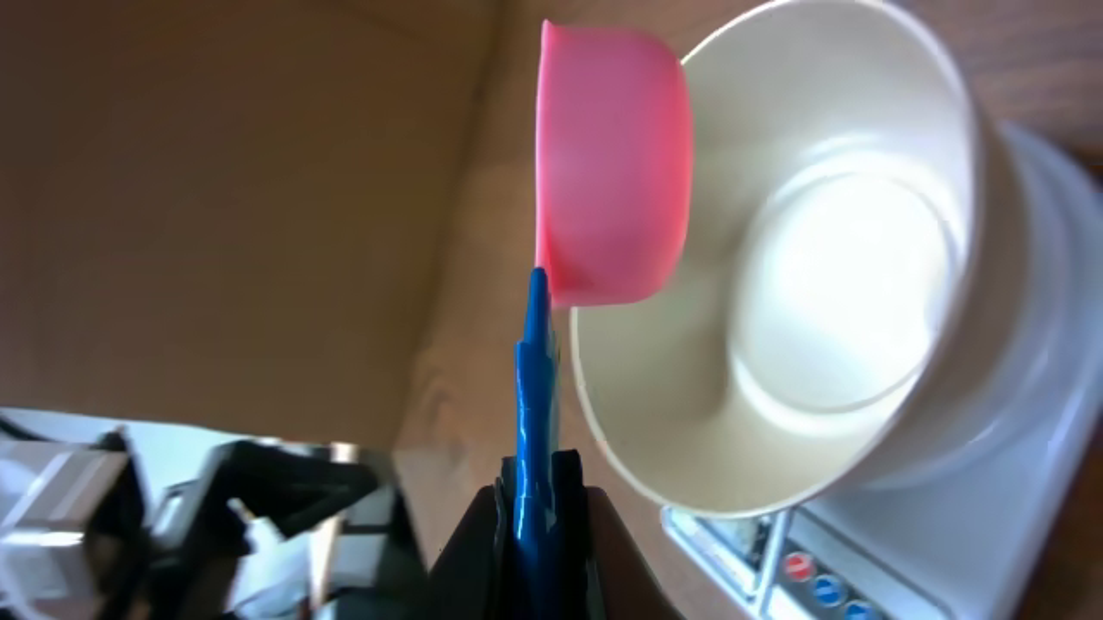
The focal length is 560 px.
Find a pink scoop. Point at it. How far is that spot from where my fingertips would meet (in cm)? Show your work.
Where the fingertips would meet: pixel (544, 514), depth ≈ 9.5 cm
Pink scoop: pixel (614, 123), depth ≈ 12.0 cm
Ahead = object depth - fingertip depth = 12.0 - 9.5 = 2.5 cm
Right of the fingertips ≈ 1.5 cm
Down from the fingertips ≈ -7.5 cm
Straight-line distance = sqrt(ahead^2 + right^2 + down^2) = sqrt(2.5^2 + 1.5^2 + (-7.5)^2) = 8.0 cm
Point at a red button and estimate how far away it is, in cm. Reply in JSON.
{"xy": [798, 562], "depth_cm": 22.5}
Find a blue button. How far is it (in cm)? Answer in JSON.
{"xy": [829, 591], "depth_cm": 21.2}
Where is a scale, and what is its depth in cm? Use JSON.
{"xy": [914, 548], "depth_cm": 18.5}
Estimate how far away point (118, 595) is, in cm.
23.1
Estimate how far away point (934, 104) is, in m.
0.165
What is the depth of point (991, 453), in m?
0.169
